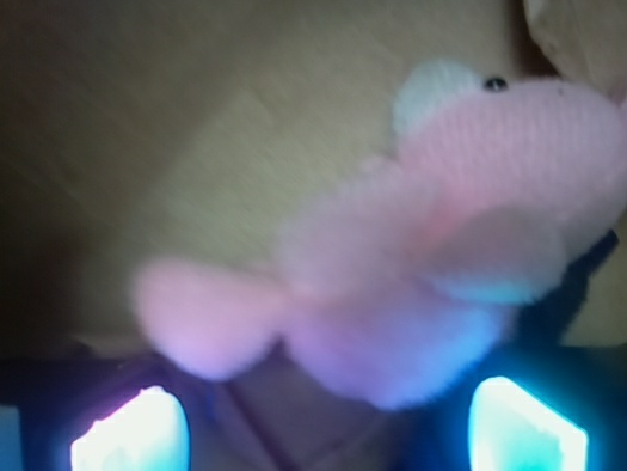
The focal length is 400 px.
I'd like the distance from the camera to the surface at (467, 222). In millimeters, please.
49
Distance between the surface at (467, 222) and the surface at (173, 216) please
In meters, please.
0.063
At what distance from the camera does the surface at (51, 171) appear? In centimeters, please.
7.8
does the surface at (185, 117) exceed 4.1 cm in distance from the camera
yes
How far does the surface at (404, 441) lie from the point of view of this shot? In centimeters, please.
8.0
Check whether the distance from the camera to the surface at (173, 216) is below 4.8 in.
yes
